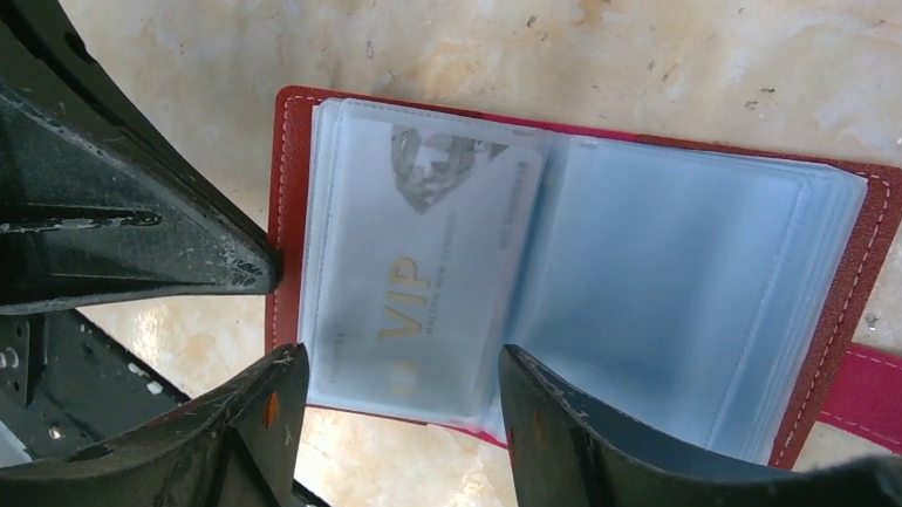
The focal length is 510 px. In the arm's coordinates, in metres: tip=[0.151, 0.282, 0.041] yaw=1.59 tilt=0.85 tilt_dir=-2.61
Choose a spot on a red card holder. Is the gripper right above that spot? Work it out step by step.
Red card holder: at (289, 176)
Going straight down, the gripper lands at: (405, 351)
Error right in the image ≈ -0.029 m
Error up in the image ≈ 0.052 m
Image right, in the arm's axes = (cos(yaw), sin(yaw)) = (cos(1.59), sin(1.59)) = (-0.019, 1.000)
Image up, in the arm's axes = (-sin(yaw), cos(yaw)) = (-1.000, -0.019)
Move = error right · image right + error up · image up = -0.029 · (-0.019, 1.000) + 0.052 · (-1.000, -0.019) = (-0.051, -0.030) m
Goal = tip + move = (0.151, 0.282) + (-0.051, -0.030) = (0.100, 0.252) m
Length of the move = √((-0.051)² + (-0.030)²) = 0.059 m
Lined up (within 0.02 m)? 0.059 ≥ 0.02, so no
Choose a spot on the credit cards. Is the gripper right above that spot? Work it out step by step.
Credit cards: at (419, 269)
Going straight down, the gripper lands at: (405, 351)
Error right in the image ≈ 0.005 m
Error up in the image ≈ 0.025 m
Image right, in the arm's axes = (cos(yaw), sin(yaw)) = (cos(1.59), sin(1.59)) = (-0.019, 1.000)
Image up, in the arm's axes = (-sin(yaw), cos(yaw)) = (-1.000, -0.019)
Move = error right · image right + error up · image up = 0.005 · (-0.019, 1.000) + 0.025 · (-1.000, -0.019) = (-0.025, 0.005) m
Goal = tip + move = (0.151, 0.282) + (-0.025, 0.005) = (0.126, 0.287) m
Length of the move = √((-0.025)² + 0.005²) = 0.025 m
Lined up (within 0.02 m)? 0.025 ≥ 0.02, so no
